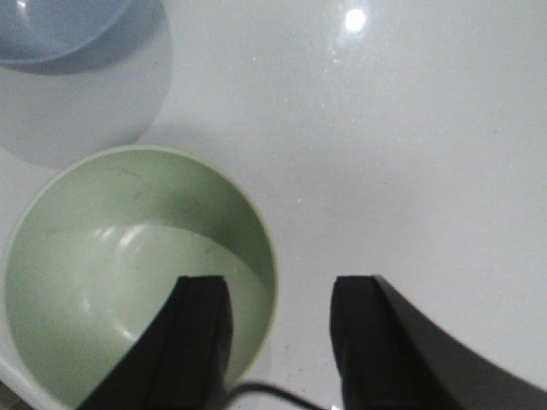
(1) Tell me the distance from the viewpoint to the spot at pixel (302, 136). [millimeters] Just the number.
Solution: 263
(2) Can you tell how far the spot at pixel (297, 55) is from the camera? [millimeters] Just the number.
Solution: 269
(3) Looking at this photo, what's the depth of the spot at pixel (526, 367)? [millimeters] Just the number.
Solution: 238
